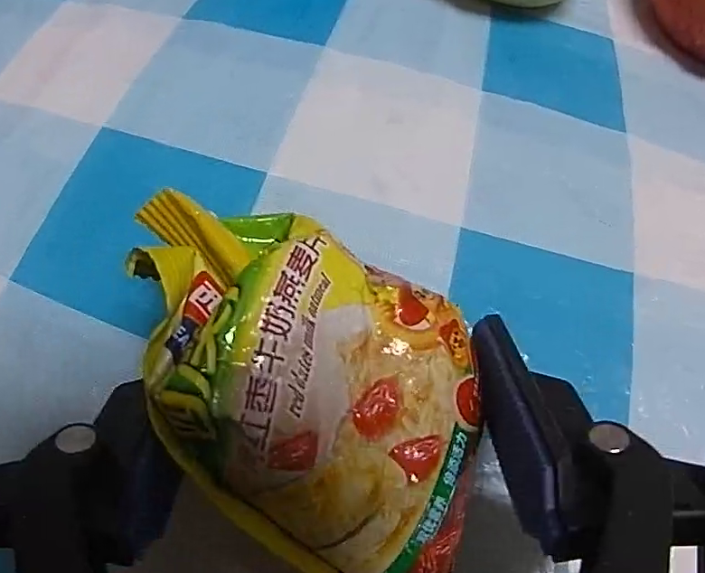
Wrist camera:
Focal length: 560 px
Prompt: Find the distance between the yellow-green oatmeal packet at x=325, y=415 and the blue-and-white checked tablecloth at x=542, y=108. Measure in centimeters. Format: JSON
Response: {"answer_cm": 13.6}

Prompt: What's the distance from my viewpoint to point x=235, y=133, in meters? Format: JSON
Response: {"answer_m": 0.155}

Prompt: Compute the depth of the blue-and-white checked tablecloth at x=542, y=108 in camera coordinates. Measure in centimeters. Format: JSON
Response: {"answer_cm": 17.3}

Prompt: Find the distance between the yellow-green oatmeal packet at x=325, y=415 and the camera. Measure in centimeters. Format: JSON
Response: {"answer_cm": 8.5}

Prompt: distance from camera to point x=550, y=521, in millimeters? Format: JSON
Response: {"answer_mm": 72}

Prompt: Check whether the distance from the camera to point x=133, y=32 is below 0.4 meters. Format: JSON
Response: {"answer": true}

